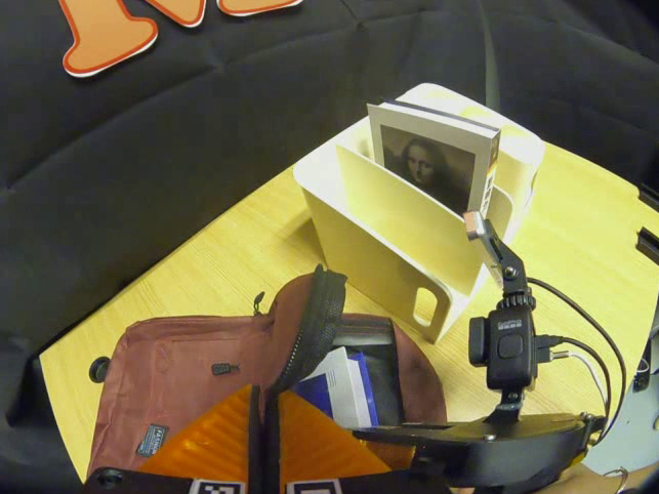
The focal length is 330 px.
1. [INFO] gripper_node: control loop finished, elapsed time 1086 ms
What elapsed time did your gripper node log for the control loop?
The logged elapsed time was 1086 ms.
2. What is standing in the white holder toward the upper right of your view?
A book with the Mona Lisa on it
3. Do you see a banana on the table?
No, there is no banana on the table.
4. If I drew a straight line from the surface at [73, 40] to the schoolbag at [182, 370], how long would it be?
44.6 cm
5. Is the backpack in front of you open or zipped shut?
The backpack is open, with some of its contents showing.
